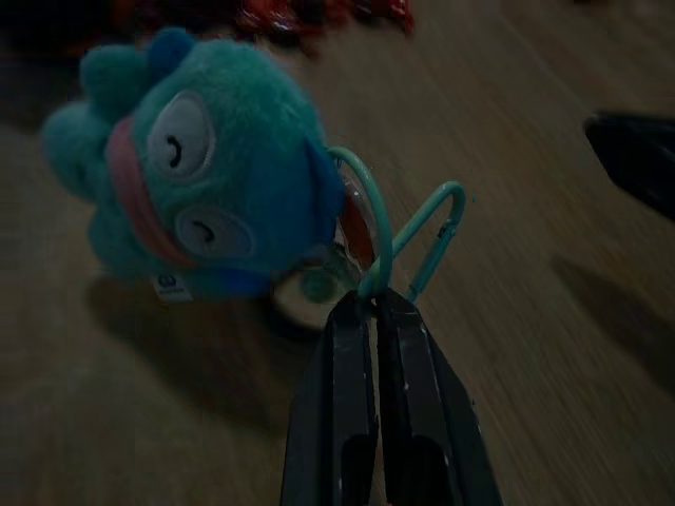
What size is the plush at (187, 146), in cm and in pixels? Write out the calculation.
True span ≈ 7.9 cm
Opposite edges: (139, 49), (261, 293)
Span in the image = √((261 − 139)² + (293 − 49)²) = 273 px
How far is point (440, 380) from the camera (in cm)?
7.6
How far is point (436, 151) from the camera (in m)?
0.251
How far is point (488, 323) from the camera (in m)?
0.195
